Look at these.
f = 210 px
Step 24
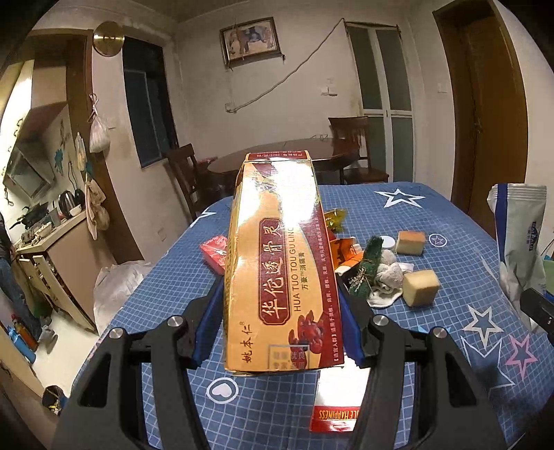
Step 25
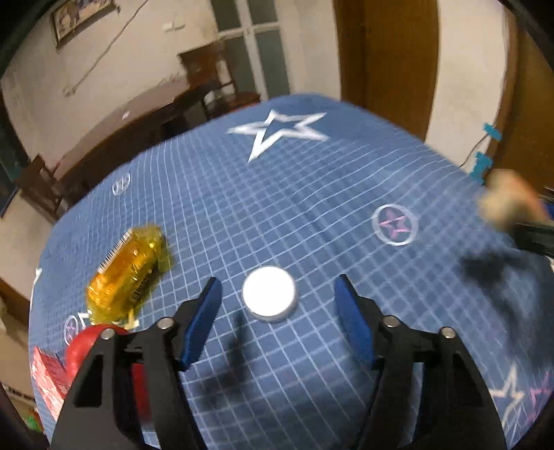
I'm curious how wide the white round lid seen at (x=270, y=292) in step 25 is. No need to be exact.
0.04 metres

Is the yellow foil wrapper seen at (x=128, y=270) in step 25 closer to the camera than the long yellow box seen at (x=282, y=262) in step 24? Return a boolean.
False

